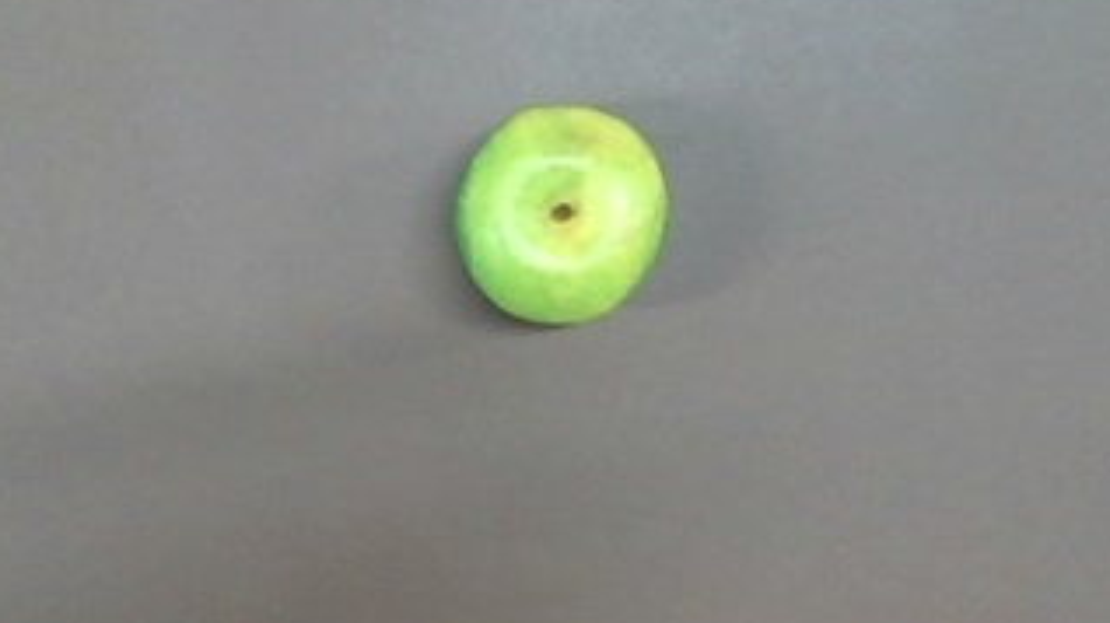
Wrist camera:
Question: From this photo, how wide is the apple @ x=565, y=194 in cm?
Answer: approximately 7.4 centimeters

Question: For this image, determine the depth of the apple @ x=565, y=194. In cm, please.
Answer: approximately 47.1 centimeters

